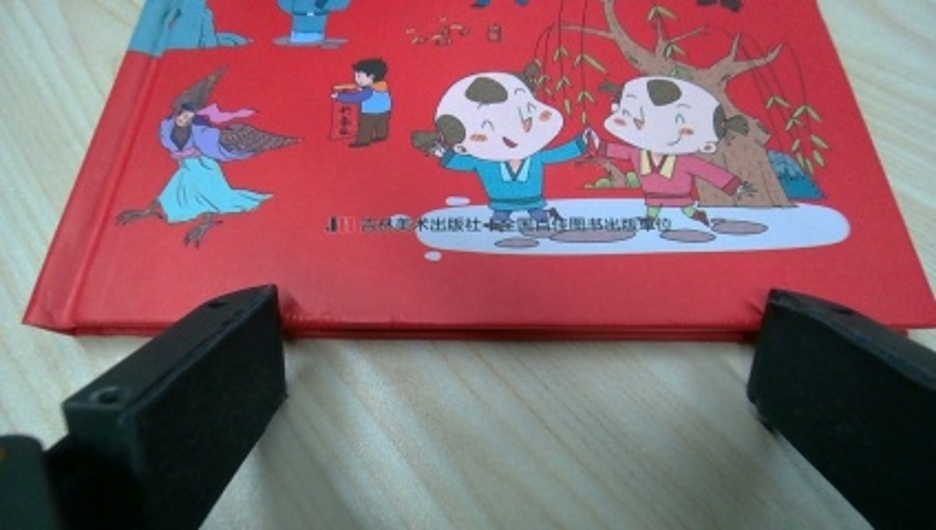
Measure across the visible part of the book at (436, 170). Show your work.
Real span ≈ 16.4 cm
Endpoints: (82, 170), (881, 170)
Apparent span = 881 - 82 = 799 px
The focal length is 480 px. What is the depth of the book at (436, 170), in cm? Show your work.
Depth = focal length × real span / apparent span = 480 × 16.4 / 799 = 9.9 cm
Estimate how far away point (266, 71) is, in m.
0.108
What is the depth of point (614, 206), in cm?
9.1
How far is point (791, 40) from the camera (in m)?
0.112
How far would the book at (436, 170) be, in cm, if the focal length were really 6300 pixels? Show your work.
Depth = focal length × real span / apparent span = 6300 × 16.4 / 799 = 129.3 cm
